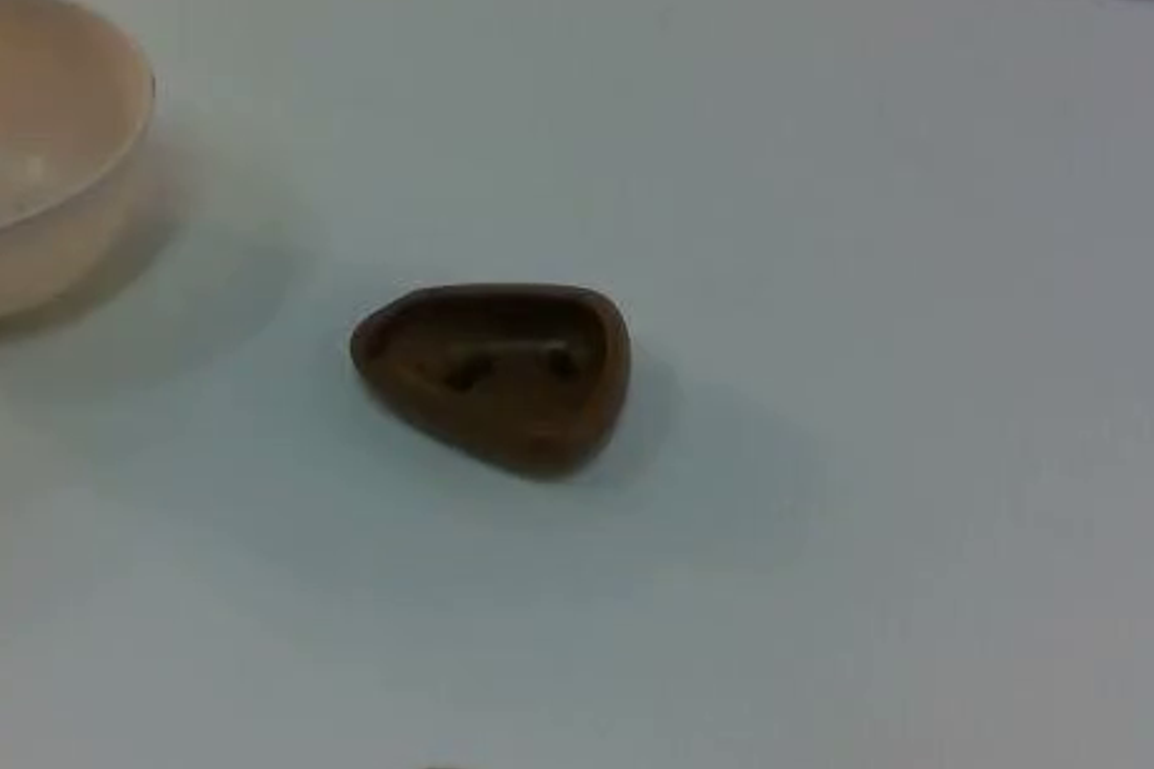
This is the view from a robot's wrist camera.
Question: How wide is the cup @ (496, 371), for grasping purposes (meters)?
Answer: I'd put it at 0.090 meters.

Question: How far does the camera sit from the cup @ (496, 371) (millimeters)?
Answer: It's about 534 millimeters away.

